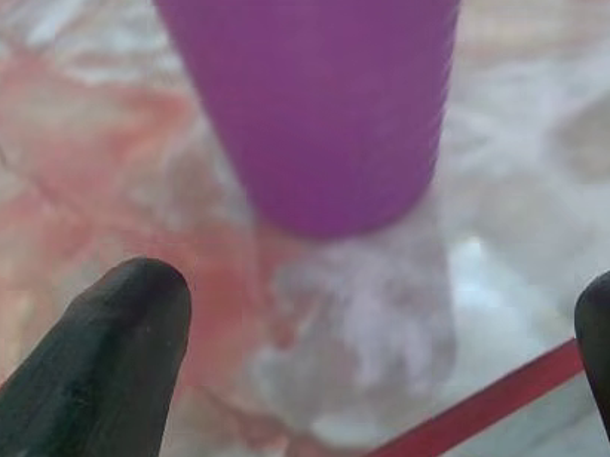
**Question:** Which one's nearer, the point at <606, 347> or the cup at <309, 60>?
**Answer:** The point at <606, 347>.

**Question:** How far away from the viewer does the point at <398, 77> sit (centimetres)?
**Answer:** 12.7 cm.

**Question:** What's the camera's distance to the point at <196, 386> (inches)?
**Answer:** 5.1 in.

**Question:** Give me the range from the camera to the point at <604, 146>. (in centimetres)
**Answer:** 16.4 cm.

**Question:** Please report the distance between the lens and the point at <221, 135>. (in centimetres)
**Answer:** 14.7 cm.

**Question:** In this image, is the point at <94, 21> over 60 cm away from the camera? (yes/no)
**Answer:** No.

